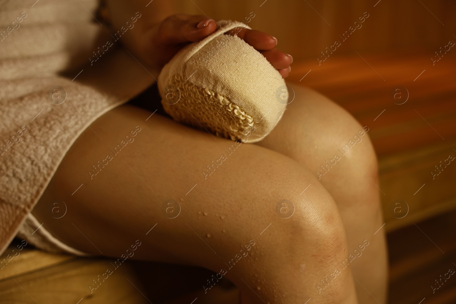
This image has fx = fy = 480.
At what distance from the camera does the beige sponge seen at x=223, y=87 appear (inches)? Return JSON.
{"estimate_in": 15.7}
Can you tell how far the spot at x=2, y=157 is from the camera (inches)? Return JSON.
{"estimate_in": 16.0}
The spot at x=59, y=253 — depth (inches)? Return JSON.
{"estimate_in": 18.5}
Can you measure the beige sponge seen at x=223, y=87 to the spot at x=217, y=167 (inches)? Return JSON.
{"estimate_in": 2.7}
